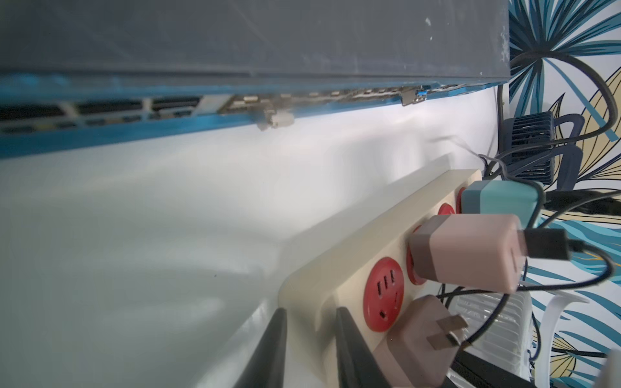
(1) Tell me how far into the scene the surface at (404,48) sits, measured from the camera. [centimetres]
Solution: 10.4 cm
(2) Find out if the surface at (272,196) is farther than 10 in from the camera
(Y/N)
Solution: N
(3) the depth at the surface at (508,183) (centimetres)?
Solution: 17.6 cm
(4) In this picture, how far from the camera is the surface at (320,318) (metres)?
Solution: 0.092 m
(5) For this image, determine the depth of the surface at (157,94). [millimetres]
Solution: 46 mm
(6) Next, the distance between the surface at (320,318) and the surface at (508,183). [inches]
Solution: 7.3 in
